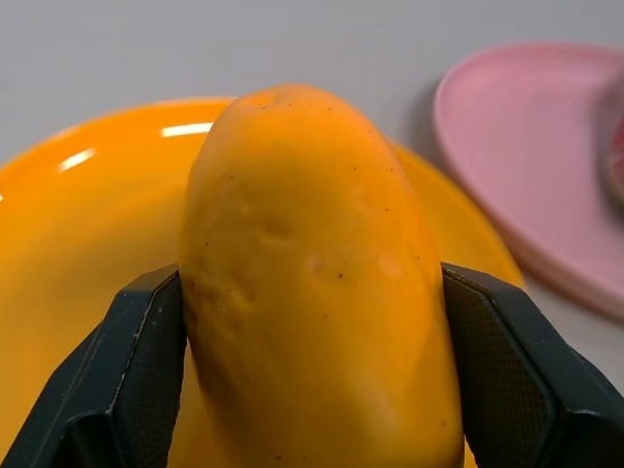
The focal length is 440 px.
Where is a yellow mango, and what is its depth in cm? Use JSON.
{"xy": [318, 328], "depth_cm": 6.9}
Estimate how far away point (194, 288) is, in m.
0.084
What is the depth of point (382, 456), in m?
0.064
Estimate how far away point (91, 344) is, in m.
0.067
